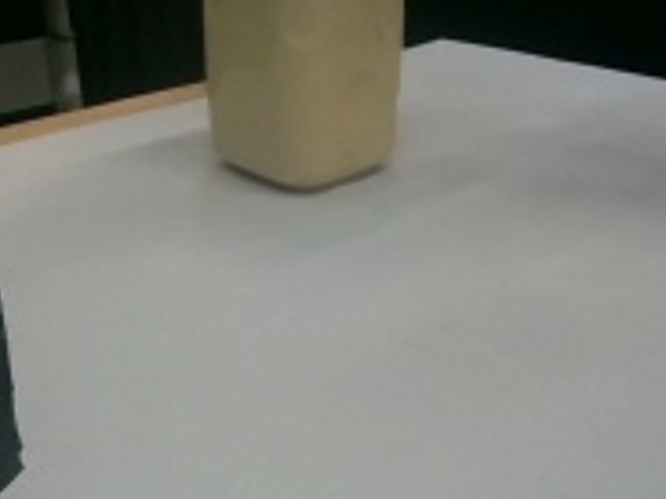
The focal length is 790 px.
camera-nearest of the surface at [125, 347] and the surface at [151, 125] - The surface at [125, 347]
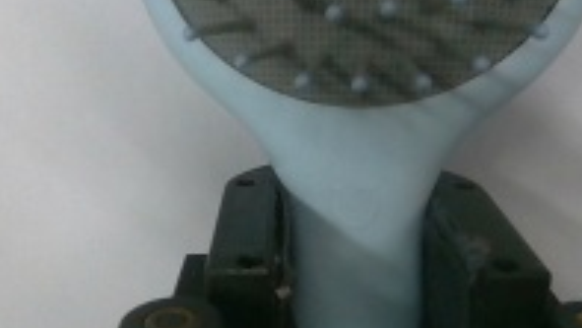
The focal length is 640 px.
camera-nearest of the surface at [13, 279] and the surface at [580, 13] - The surface at [580, 13]
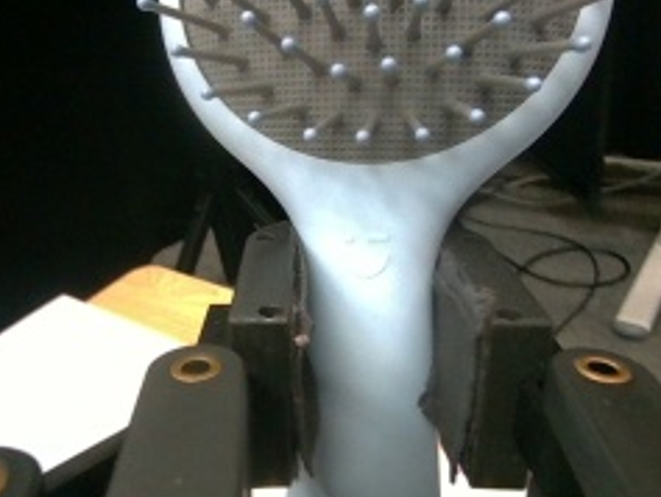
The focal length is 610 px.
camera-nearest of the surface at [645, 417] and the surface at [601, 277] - The surface at [645, 417]
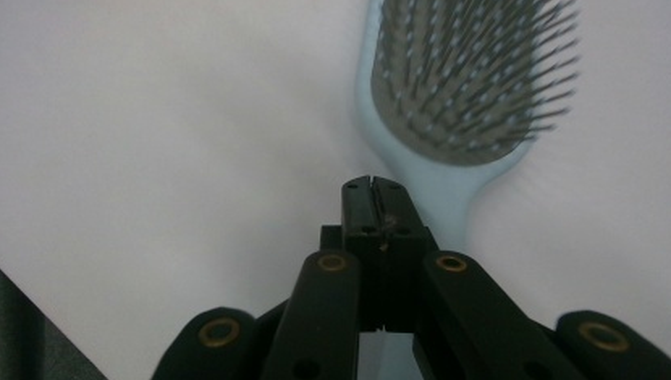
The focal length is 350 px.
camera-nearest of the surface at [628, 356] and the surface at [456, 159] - The surface at [628, 356]
